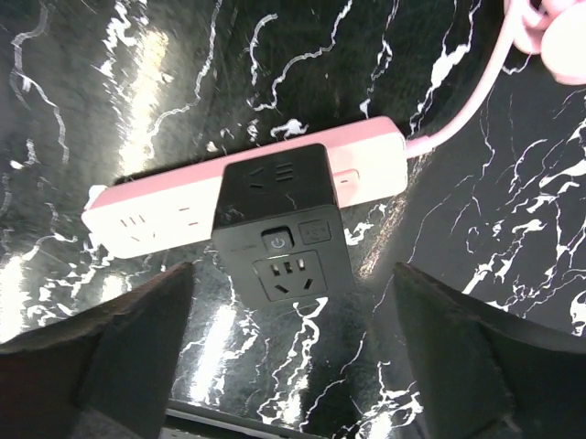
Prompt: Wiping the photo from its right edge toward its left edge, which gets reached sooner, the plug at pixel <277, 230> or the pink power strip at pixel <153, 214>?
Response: the plug

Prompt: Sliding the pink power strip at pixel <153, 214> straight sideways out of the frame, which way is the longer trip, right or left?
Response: right

